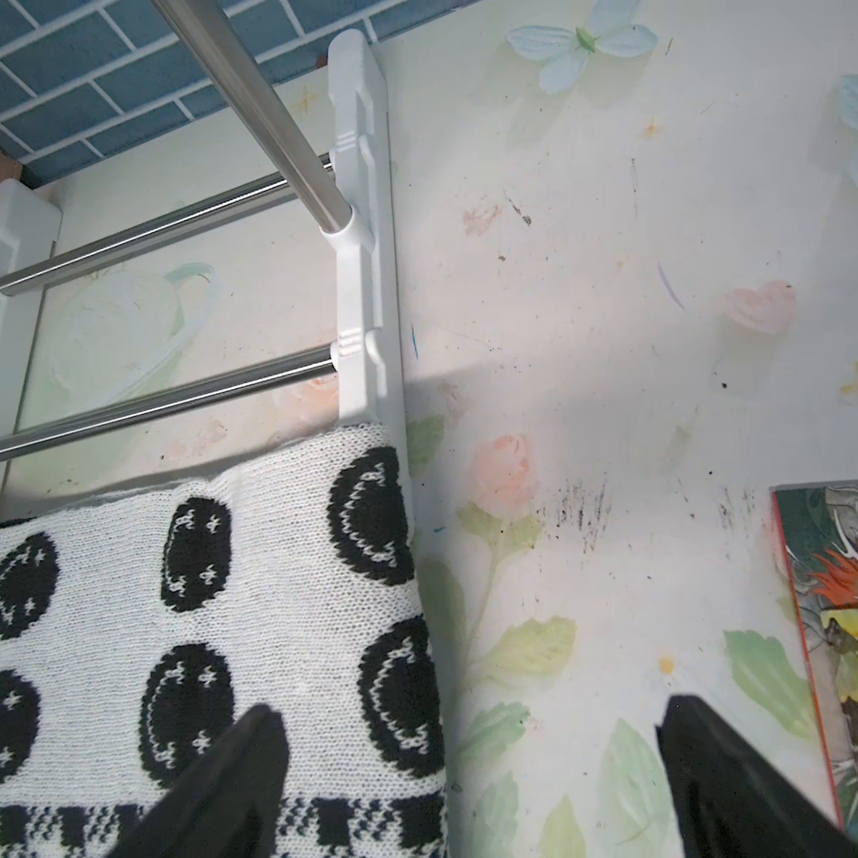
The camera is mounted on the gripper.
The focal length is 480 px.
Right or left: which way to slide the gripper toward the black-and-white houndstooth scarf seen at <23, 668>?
Left
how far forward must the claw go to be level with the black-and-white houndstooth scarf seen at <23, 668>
Around 144mm
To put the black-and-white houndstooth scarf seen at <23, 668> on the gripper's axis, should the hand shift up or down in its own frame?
Down
